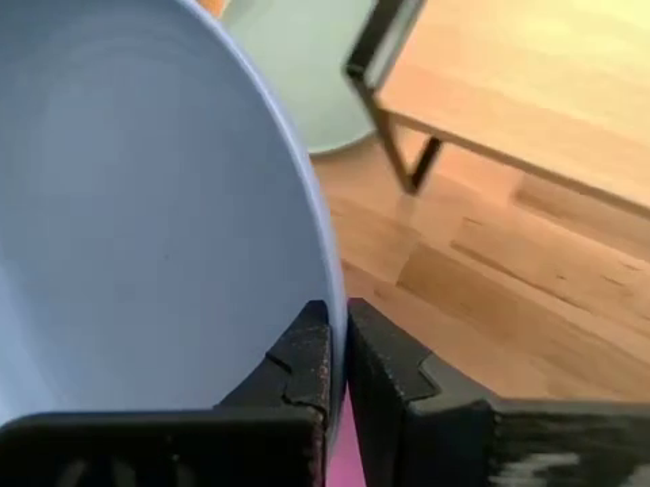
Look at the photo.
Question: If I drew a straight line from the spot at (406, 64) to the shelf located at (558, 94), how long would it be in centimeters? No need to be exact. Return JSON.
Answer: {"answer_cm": 6}

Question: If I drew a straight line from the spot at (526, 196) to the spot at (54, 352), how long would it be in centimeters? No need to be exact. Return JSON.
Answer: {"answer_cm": 31}

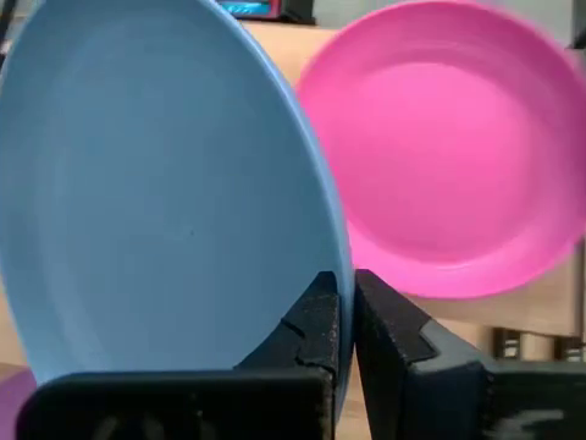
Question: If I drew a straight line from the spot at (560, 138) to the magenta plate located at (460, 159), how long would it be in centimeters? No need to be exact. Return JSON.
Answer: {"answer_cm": 6}

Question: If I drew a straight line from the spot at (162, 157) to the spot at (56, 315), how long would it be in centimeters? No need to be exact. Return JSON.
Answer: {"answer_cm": 10}

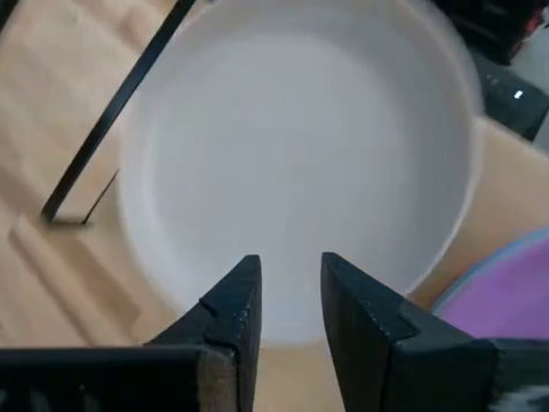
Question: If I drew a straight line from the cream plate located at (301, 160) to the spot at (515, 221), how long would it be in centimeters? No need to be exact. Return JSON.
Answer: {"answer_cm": 11}

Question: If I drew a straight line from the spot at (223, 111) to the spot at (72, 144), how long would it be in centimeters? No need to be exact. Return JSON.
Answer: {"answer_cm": 34}

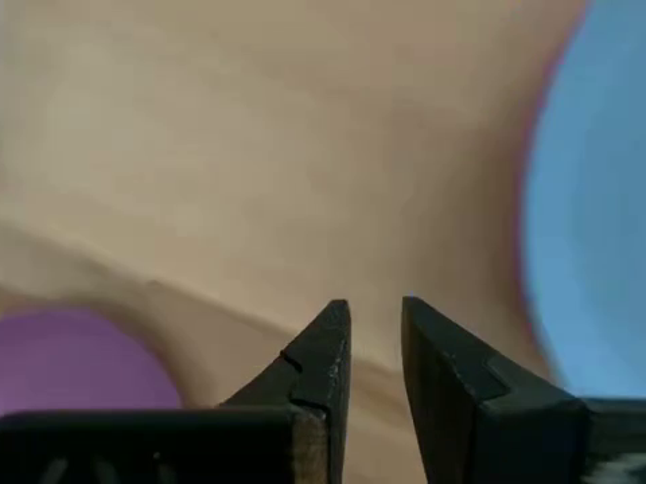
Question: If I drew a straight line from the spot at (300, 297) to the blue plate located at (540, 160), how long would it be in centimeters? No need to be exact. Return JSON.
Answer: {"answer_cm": 9}

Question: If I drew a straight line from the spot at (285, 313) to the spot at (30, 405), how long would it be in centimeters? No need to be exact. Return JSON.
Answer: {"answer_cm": 31}

